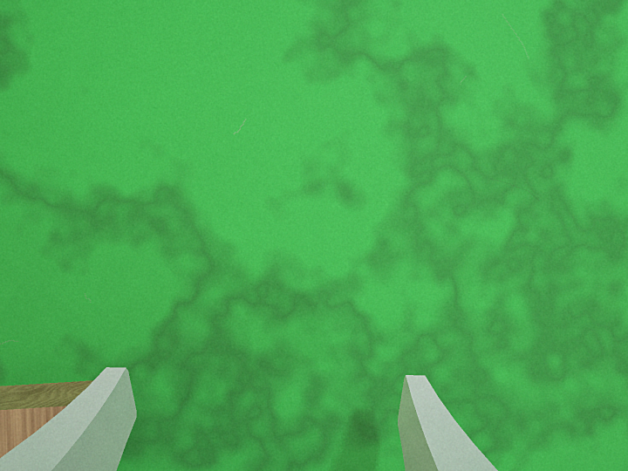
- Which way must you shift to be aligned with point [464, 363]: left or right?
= right
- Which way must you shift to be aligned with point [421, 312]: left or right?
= right
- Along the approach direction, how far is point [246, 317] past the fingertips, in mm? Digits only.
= 26
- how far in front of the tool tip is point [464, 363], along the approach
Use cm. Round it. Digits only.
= 2
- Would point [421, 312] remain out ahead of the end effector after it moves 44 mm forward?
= No
